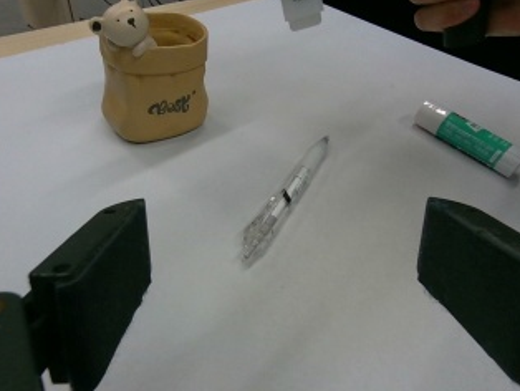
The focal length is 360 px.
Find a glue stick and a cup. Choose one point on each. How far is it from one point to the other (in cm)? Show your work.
Glue stick: at (472, 138), depth ≈ 31.0 cm
Cup: at (154, 75), depth ≈ 24.9 cm
Offset in the image plane ≈ 26.1 cm
Depth offset = 31.0 - 24.9 = 6.1 cm
Straight-line distance = sqrt(offset in the image plane^2 + depth offset^2) = sqrt(26.1^2 + 6.1^2) = 26.8 cm
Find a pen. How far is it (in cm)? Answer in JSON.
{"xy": [287, 199], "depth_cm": 25.0}
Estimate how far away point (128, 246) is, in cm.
8.4
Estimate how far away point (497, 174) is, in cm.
31.4
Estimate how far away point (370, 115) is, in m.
0.359
